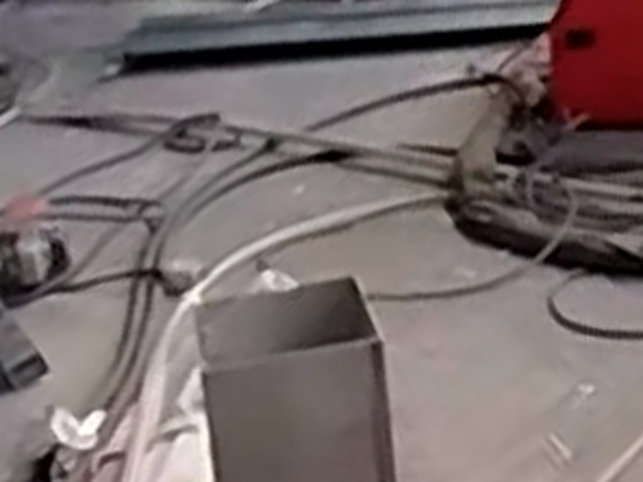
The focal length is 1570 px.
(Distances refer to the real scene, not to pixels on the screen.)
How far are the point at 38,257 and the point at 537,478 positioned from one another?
0.792 m

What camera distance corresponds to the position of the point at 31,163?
2486mm

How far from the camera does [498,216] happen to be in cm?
210.8

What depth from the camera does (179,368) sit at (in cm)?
173.7

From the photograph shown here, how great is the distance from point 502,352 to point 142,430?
0.387 metres

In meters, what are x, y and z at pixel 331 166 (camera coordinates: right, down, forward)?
(0.016, -0.110, 2.330)

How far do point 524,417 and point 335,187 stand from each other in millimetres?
778

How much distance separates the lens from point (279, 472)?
4.450ft

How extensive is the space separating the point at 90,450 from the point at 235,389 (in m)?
0.284

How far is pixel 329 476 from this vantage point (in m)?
1.359

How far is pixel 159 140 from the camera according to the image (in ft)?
8.499

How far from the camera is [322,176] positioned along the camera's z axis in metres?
2.306

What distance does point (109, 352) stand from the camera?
5.978 feet

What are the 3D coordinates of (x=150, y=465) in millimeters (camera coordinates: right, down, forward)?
(-161, 216, 1534)

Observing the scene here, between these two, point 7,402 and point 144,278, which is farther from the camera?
point 144,278

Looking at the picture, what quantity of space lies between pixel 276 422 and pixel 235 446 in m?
0.040

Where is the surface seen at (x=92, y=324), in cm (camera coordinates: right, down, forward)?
(-26.5, 9.9, 189.7)

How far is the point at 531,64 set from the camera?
8.773 ft

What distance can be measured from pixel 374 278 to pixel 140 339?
0.352 meters
